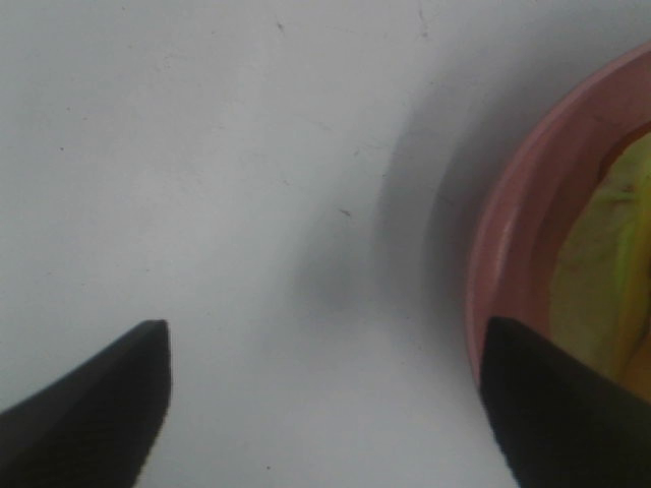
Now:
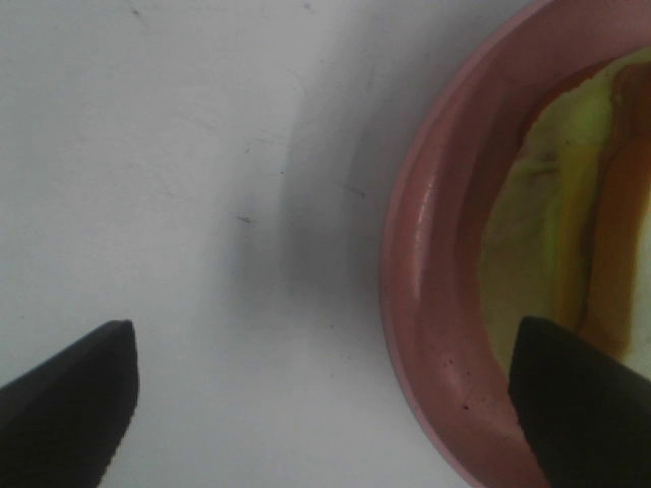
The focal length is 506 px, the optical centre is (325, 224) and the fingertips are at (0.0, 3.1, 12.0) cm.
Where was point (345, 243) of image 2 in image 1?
[430, 245]
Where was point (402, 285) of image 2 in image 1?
[482, 288]
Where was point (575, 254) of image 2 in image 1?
[643, 276]
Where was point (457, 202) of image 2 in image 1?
[537, 221]
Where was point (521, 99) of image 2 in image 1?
[607, 135]
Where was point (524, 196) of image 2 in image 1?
[602, 221]
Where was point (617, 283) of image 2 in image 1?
out of view
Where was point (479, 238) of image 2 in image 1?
[555, 254]
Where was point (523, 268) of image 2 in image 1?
[593, 285]
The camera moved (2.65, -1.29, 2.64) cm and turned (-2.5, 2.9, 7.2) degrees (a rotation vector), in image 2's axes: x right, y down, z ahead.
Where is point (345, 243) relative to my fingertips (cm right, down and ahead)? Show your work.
Match in image 1: (430, 245)
Lens distortion: small
Corrected for the turn = (430, 245) rotated by (2.5, -2.9, -7.2) degrees = (404, 211)
Parallax in x = 404 - 345 = 59 px
Pixels from centre = 404 - 325 = 79 px
Depth = (focal length * move right - pixels from centre * move ahead) / parallax = (506 * 2.65 - 79 * 2.64) / 59 = (1340.9 - 208.56) / 59 = 1132.34 / 59 = 19.2 cm
Right of the camera = (x - centre x) * depth / focal length = (345 - 325) * 19.2 / 506 = 0.8 cm
Down from the camera = (y - centre y) * depth / focal length = (243 - 224) * 19.2 / 506 = 0.7 cm
From the fingertips = (right, down, depth) - fingertips = (0.8, 0.7, 19.2) - (0.0, 3.1, 12.0) = (0.8, -2.4, 7.2) cm
Would closing now pinch that exact spot? no
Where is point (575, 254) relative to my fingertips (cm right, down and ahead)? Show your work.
Match in image 1: (643, 276)
Lens distortion: small
Corrected for the turn = (643, 276) rotated by (2.5, -2.9, -7.2) degrees = (610, 215)
Parallax in y = 215 - 254 = -39 px
Pixels from centre = 215 - 224 = -9 px
Depth = (focal length * move down - pixels from centre * move ahead) / parallax = (506 * (-1.29) - (-9) * 2.64) / (-39) = (-652.74 - (-23.76)) / (-39) = -628.98 / (-39) = 16.1 cm
Right of the camera = (x - centre x) * depth / focal length = (575 - 325) * 16.1 / 506 = 8.0 cm
Down from the camera = (y - centre y) * depth / focal length = (254 - 224) * 16.1 / 506 = 1.0 cm
From the fingertips = (right, down, depth) - fingertips = (8.0, 1.0, 16.1) - (0.0, 3.1, 12.0) = (8.0, -2.1, 4.1) cm
Would closing now pinch that exact spot? no
